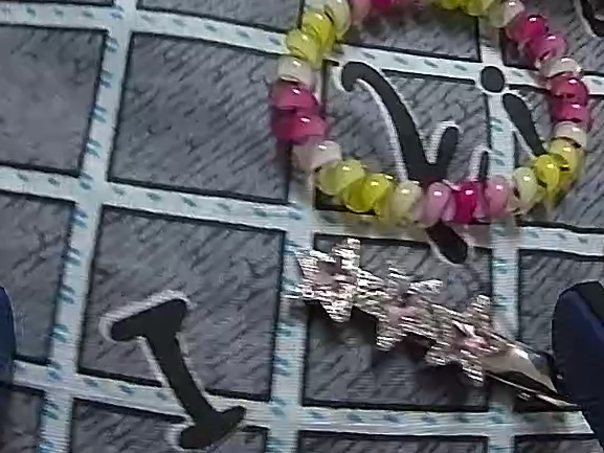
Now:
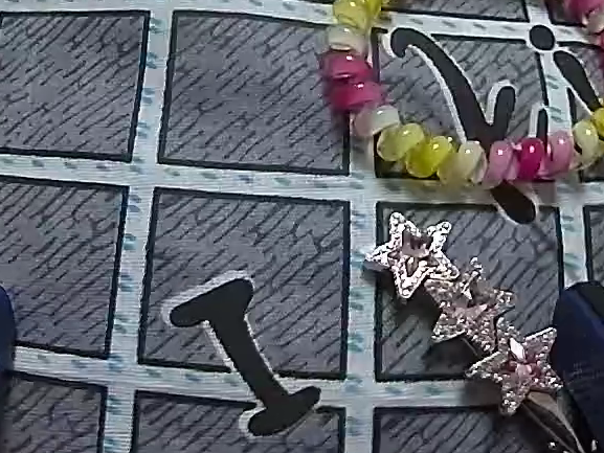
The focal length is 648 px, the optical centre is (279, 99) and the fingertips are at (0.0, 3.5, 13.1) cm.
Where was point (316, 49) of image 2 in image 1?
[266, 78]
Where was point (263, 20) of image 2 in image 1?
[217, 46]
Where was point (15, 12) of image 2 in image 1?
out of view
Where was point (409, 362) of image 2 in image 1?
[334, 389]
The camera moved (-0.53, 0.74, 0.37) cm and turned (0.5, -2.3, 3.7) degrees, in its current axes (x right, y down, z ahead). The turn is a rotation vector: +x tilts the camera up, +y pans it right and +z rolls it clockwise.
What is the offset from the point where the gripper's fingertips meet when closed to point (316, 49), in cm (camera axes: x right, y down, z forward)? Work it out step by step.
Same point in image 1: (266, 78)
Lens distortion: small
With the camera's turn undone = (266, 78) rotated by (-0.5, 2.3, -3.7) degrees = (291, 84)
Parallax in y = 84 - 49 = 35 px
Pixels from centre = 84 - 99 = -15 px
Depth = (focal length × move down - pixels from centre × move ahead) / parallax = (648 × 0.74 - (-15) × 0.37) / 35 = (479.52 - (-5.55)) / 35 = 485.07 / 35 = 13.9 cm
Right of the camera = (x - centre x) × depth / focal length = (316 - 279) × 13.9 / 648 = 0.8 cm
Down from the camera = (y - centre y) × depth / focal length = (49 - 99) × 13.9 / 648 = -1.1 cm
From the fingertips = (right, down, depth) - fingertips = (0.8, -1.1, 13.9) - (0.0, 3.5, 13.1) = (0.8, -4.6, 0.8) cm
Would the fingertips close on that exact spot? no
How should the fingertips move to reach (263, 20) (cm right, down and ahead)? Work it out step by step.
Same point in image 1: (217, 46)
Lens distortion: small
With the camera's turn undone = (217, 46) rotated by (-0.5, 2.3, -3.7) degrees = (240, 55)
Parallax in y = 55 - 20 = 35 px
Pixels from centre = 55 - 99 = -44 px
Depth = (focal length × move down - pixels from centre × move ahead) / parallax = (648 × 0.74 - (-44) × 0.37) / 35 = (479.52 - (-16.28)) / 35 = 495.8 / 35 = 14.2 cm
Right of the camera = (x - centre x) × depth / focal length = (263 - 279) × 14.2 / 648 = -0.4 cm
Down from the camera = (y - centre y) × depth / focal length = (20 - 99) × 14.2 / 648 = -1.7 cm
From the fingertips = (right, down, depth) - fingertips = (-0.4, -1.7, 14.2) - (0.0, 3.5, 13.1) = (-0.4, -5.2, 1.1) cm
Would the fingertips close on that exact spot? no
